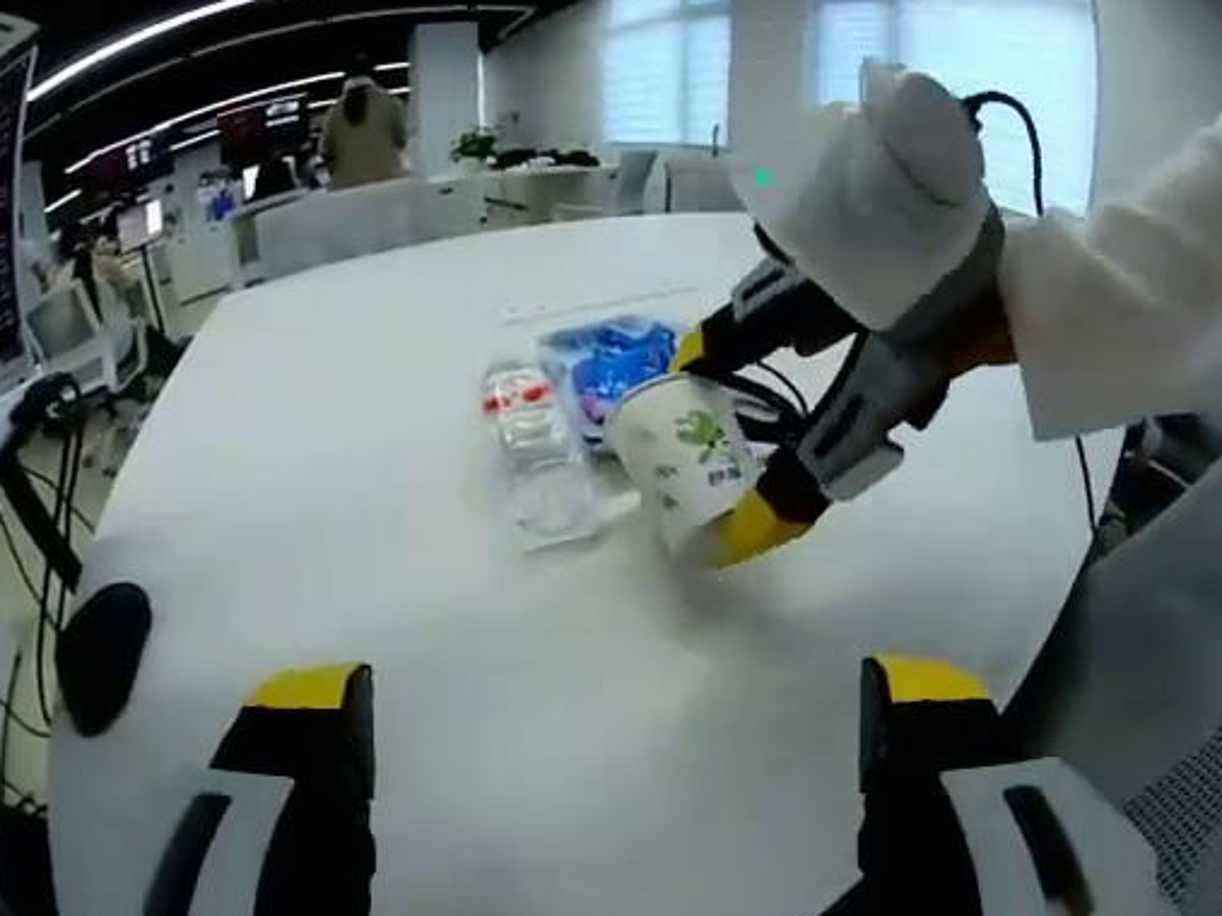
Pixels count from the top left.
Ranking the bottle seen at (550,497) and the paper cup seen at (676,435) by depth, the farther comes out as the bottle.
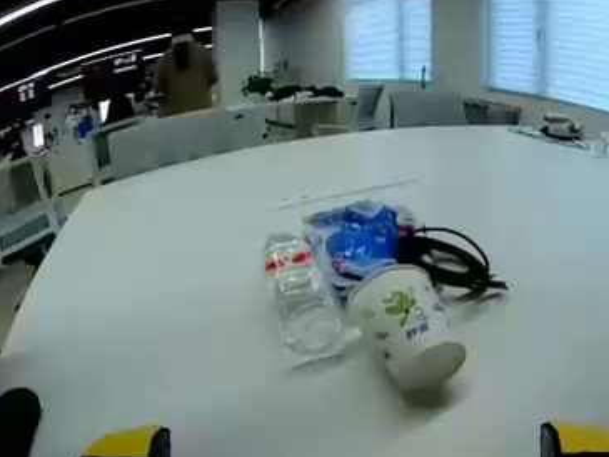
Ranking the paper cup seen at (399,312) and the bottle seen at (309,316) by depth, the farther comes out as the bottle.
